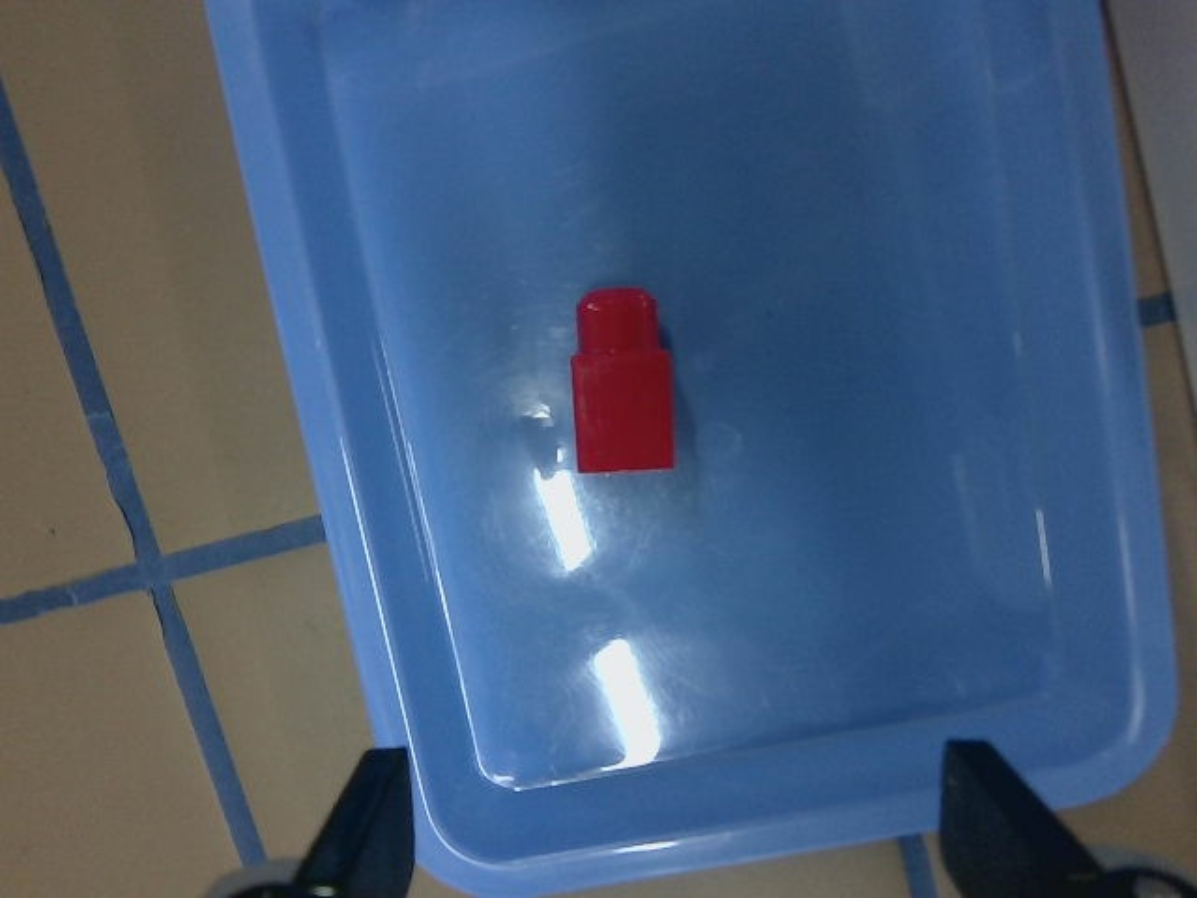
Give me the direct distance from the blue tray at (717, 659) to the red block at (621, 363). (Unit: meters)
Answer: ~0.116 m.
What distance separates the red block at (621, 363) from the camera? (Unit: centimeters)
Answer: ~26.9 cm.
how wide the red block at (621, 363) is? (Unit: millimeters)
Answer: ~30 mm.
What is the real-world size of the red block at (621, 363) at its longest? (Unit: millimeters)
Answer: ~58 mm.
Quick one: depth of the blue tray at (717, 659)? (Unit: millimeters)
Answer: ~312 mm.
